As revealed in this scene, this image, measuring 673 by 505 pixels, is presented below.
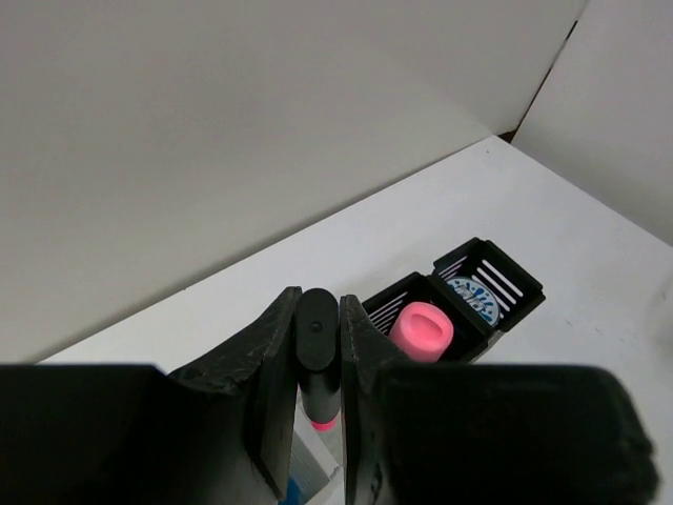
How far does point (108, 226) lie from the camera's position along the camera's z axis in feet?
1.054

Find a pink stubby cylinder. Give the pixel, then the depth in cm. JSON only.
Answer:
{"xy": [423, 329], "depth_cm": 29.9}

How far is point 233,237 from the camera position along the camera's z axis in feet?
1.459

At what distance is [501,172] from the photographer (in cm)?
69.1

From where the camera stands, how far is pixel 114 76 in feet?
0.808

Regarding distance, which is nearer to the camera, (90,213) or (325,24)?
(90,213)

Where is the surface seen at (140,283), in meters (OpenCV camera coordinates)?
(-0.187, 0.026, 0.392)

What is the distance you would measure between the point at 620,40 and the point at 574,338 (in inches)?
18.51

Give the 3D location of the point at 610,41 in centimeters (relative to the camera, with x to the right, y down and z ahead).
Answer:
(42.1, -33.0, 62.9)

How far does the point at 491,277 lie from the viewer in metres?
0.412

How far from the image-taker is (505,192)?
655mm

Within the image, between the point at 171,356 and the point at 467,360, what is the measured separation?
264mm

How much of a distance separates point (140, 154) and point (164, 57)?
0.072 m

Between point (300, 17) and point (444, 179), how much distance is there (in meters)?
0.397

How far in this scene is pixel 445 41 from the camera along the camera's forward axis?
45.6cm

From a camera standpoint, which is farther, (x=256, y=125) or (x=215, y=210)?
(x=215, y=210)

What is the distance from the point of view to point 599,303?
52.6 centimetres

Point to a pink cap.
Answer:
(326, 425)

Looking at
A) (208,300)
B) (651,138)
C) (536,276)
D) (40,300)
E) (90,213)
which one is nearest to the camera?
(90,213)
